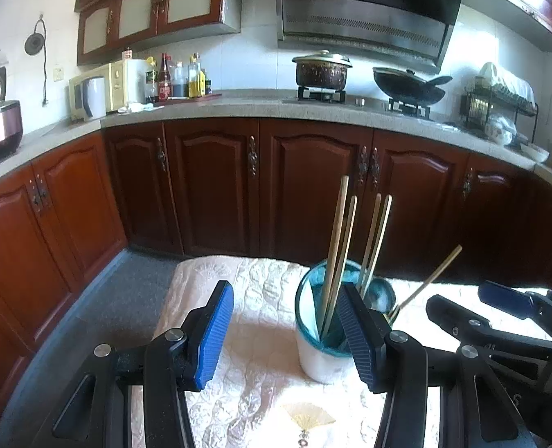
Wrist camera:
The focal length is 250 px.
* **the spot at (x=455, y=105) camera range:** 1.049m
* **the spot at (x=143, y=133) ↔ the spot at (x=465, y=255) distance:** 1.514m
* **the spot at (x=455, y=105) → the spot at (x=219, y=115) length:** 1.272m
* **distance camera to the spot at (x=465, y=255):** 0.915m
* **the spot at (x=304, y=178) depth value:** 0.905m
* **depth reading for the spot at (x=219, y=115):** 0.817m
